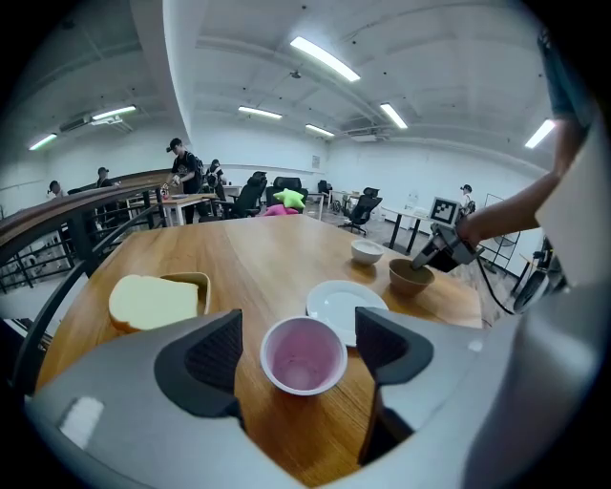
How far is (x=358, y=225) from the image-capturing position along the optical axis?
3.436 metres

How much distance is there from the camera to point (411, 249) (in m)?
2.657

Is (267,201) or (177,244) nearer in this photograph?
(177,244)

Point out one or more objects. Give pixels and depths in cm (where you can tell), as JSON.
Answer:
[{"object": "pink cup", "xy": [303, 356]}, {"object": "white plate", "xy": [346, 308], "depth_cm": 24.9}, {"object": "tan dish", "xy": [203, 287], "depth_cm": 23.2}]

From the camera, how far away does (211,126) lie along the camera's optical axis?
3545 mm

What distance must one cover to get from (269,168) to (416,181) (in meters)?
5.424

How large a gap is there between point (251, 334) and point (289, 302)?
0.093 meters

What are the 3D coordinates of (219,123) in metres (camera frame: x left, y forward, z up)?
(2.850, 3.627, 4.032)

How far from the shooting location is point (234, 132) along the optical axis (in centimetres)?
404.1

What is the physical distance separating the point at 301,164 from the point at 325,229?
6.241 m

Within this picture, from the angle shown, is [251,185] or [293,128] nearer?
[251,185]

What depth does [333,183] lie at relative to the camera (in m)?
6.381

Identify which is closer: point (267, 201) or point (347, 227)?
point (267, 201)

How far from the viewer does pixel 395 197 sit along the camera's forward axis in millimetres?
4473

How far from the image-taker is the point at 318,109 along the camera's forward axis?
3.779 meters

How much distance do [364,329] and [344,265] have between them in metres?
0.340

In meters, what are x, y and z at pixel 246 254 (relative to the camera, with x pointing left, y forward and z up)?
(0.169, 0.413, -0.037)

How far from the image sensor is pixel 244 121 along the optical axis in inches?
158.83
